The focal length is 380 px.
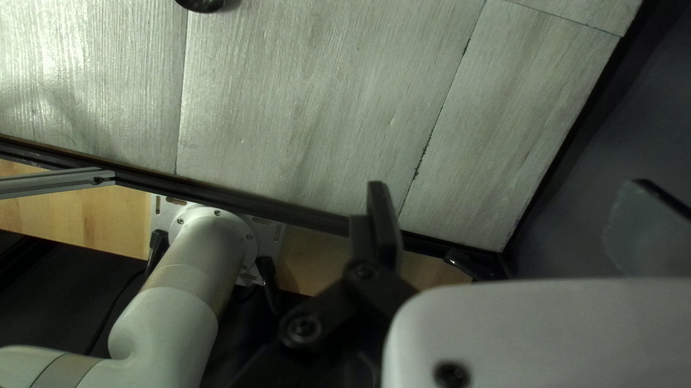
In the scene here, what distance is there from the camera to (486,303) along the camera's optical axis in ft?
0.262

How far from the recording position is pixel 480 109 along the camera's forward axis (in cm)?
46.6

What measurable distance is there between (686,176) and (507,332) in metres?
0.479

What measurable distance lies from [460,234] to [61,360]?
465mm

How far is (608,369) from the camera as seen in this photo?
0.219 ft

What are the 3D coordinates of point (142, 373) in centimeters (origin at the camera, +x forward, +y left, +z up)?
(31.6, 16.1, -14.9)

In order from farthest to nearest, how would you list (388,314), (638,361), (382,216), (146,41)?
1. (146,41)
2. (382,216)
3. (388,314)
4. (638,361)

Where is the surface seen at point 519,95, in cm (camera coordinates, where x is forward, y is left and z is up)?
(45.6, -21.0, 11.4)

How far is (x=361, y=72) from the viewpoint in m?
0.448

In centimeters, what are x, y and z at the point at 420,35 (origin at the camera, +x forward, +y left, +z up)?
(42.8, -8.8, 17.2)

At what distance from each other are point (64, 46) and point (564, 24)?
55.9 cm

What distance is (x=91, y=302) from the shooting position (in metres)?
0.821

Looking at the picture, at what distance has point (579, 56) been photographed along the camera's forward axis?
1.426ft

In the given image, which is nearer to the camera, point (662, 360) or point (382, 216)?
point (662, 360)

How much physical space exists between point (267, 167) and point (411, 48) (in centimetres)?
22.9

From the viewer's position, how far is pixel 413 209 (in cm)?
53.2

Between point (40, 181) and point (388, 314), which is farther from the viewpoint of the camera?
point (40, 181)

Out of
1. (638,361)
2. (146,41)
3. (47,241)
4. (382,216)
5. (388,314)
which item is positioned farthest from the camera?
(47,241)

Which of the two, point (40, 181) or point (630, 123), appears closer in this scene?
point (40, 181)

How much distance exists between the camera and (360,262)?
11.2 centimetres

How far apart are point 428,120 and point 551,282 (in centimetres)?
40.8

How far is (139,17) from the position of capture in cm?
42.6

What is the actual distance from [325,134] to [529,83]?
0.246 meters
